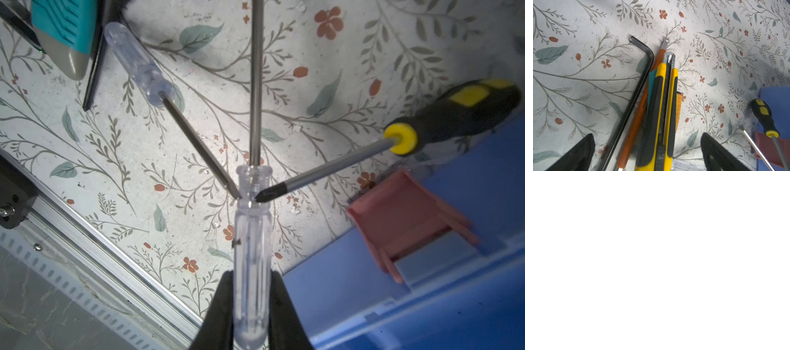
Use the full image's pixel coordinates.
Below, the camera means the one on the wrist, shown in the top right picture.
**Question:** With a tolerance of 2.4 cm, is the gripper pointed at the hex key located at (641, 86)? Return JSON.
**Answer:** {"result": true}

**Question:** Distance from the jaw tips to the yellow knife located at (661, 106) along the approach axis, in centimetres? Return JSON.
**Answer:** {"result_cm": 4.1}

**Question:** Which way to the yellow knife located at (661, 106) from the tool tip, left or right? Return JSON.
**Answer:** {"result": "right"}

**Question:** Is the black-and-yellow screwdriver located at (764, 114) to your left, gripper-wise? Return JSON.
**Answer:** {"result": false}

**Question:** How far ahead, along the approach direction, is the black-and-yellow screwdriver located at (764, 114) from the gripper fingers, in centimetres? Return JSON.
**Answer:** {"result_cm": 9.0}

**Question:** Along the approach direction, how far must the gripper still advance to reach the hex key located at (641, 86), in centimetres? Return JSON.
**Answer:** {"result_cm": 7.3}

